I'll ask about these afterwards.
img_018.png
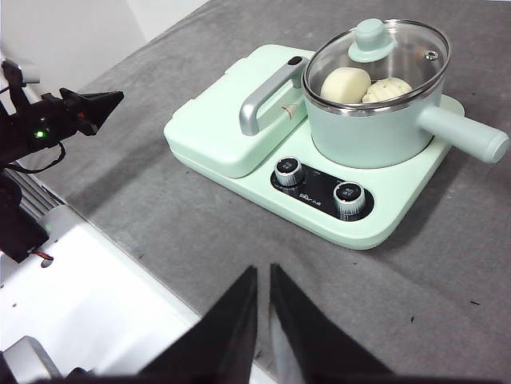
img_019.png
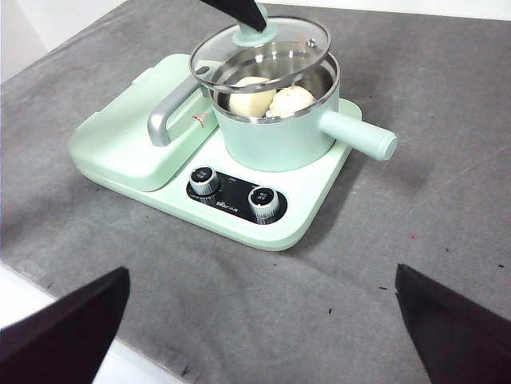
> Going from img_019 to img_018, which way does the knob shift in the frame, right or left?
Right
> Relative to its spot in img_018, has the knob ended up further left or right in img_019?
Left
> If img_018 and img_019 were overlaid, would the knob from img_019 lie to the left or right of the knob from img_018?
Left
